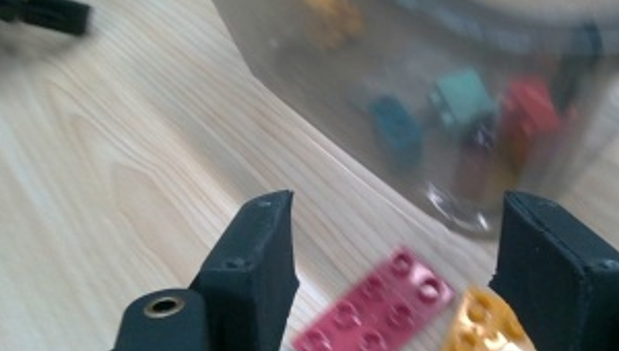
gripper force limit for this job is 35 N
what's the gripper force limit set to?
The gripper force limit is 35 N.
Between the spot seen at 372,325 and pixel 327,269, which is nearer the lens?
The spot seen at 372,325.
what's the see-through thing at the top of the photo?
a clear plastic container
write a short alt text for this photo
A robot gripper hovers over toy bricks on a wooden surface beside a clear bin with more bricks inside.
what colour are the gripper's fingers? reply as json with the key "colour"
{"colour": "black"}
